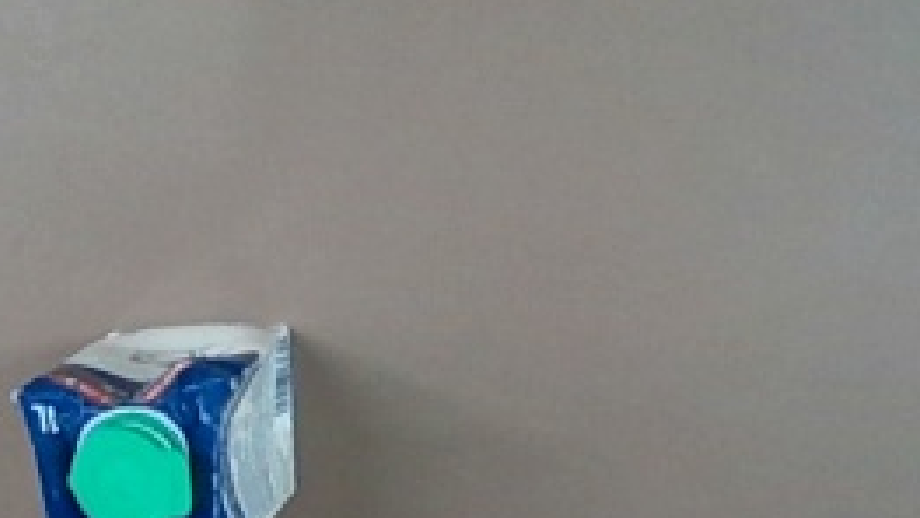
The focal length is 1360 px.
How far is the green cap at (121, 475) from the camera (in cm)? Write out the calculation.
True span ≈ 3.4 cm
Edge pixels: (78, 497), (188, 443)
Apparent span = √((188 - 78)² + (497 - 443)²) = 123 px
Depth = focal length × true span / apparent span = 1360 × 3.4 / 123 = 37.6 cm
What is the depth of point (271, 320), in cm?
55.3
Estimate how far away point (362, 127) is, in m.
0.54
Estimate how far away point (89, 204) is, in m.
0.55
